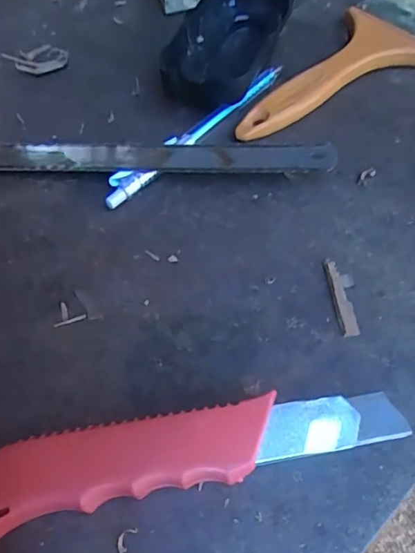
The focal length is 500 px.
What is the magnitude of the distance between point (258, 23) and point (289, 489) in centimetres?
29.7

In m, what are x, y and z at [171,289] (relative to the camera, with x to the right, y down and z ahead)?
(-0.016, 0.006, 0.226)

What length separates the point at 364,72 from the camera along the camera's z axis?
30.9 cm

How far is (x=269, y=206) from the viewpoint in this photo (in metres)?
0.254

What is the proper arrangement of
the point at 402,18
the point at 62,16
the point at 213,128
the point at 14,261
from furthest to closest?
the point at 62,16 → the point at 402,18 → the point at 213,128 → the point at 14,261

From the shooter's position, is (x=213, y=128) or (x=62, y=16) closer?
(x=213, y=128)

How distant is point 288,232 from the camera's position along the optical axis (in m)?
0.242

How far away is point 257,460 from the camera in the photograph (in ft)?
0.549

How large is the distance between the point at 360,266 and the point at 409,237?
0.031m

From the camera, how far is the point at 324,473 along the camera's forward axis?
0.576 feet

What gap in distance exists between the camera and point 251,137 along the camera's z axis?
279 mm

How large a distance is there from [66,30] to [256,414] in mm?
307

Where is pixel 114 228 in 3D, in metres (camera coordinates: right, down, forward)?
(-0.046, -0.023, 0.247)

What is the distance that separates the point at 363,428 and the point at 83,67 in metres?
0.282

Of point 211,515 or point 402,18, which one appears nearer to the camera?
point 211,515

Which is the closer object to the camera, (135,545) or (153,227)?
(135,545)

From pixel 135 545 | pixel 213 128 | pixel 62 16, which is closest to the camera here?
pixel 135 545

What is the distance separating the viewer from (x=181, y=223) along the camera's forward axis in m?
0.249

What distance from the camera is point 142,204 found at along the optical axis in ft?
0.842

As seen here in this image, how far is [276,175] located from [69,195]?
0.352ft

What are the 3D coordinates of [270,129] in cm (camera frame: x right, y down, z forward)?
(3.4, -8.0, 28.1)

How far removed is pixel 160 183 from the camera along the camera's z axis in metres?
0.263
